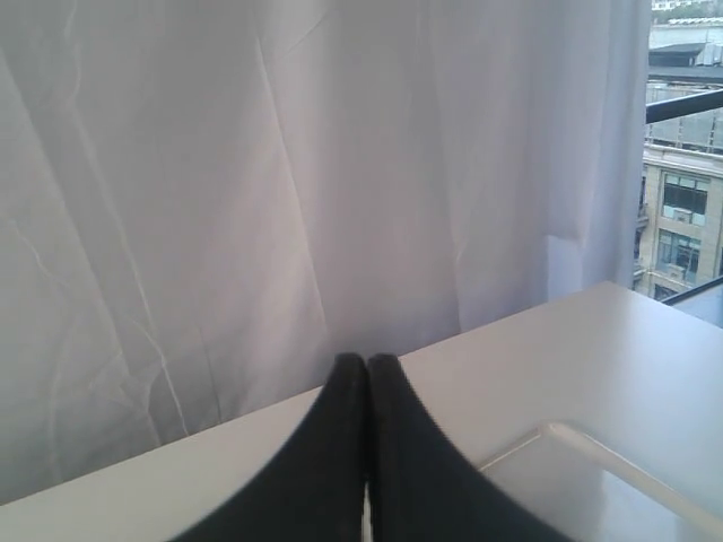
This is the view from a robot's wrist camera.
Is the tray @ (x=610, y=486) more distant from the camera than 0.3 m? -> yes
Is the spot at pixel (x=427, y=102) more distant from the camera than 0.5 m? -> yes
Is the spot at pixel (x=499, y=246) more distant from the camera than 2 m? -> no
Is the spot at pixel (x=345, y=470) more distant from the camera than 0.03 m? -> yes
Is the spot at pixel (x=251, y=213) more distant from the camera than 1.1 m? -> no
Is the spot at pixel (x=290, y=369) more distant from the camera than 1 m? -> no
